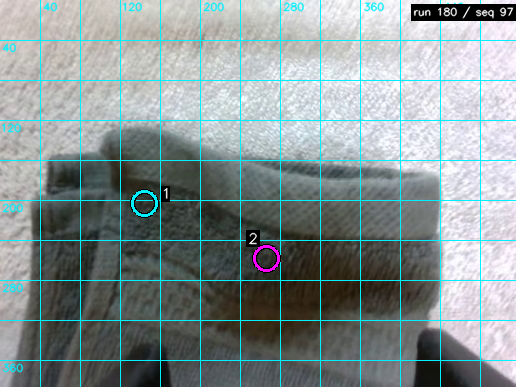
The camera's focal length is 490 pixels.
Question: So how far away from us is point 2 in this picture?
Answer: 119 mm.

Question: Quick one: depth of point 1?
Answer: 121 mm.

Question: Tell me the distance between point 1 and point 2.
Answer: 33 mm.

